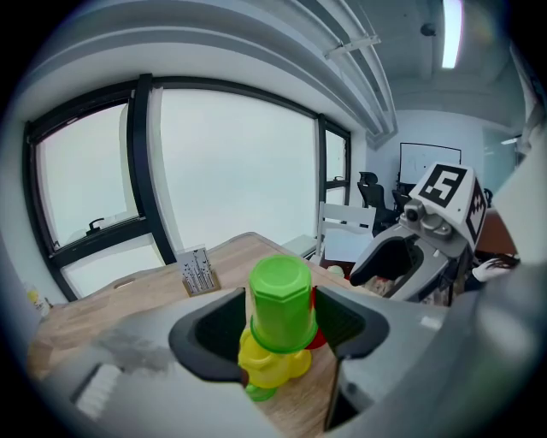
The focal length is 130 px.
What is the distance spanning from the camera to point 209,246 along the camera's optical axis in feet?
2.985

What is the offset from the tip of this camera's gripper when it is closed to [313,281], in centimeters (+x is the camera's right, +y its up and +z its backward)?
(10.2, -12.7, -25.0)

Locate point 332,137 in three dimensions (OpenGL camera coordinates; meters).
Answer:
(0.762, 1.165, -1.509)

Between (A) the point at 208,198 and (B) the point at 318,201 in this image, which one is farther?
(B) the point at 318,201

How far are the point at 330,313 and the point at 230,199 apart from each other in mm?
971

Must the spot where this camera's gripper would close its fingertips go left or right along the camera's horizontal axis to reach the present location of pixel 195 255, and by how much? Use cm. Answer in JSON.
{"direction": "left", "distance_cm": 23.9}

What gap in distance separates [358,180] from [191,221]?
2331 millimetres

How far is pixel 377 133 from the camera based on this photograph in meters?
1.728

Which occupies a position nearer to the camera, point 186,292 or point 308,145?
point 186,292

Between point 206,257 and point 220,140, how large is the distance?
0.819 meters

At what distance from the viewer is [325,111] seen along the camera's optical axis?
1.121m

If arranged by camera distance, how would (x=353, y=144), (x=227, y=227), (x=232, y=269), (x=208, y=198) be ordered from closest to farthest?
(x=232, y=269)
(x=208, y=198)
(x=227, y=227)
(x=353, y=144)

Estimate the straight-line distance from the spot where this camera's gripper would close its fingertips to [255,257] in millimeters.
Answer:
410

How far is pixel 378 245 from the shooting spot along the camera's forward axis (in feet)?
0.510

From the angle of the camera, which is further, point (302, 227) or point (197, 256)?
point (302, 227)

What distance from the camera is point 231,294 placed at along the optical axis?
0.244ft

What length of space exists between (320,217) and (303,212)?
0.642m

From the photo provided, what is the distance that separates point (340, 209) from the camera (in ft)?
2.561

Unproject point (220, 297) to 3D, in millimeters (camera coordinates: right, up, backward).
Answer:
(-35, -46, -69)

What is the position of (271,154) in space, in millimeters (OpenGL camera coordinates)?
(-46, 593, -1054)

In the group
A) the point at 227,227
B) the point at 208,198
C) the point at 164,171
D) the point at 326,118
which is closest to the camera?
the point at 164,171

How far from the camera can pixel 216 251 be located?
0.563 metres

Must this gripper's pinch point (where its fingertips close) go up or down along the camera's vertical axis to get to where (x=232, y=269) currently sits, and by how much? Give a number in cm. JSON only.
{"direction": "down", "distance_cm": 12.0}

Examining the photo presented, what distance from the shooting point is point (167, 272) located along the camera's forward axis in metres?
0.413

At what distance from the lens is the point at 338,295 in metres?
0.066

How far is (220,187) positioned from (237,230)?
36.5 centimetres

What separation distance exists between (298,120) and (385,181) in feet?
7.664
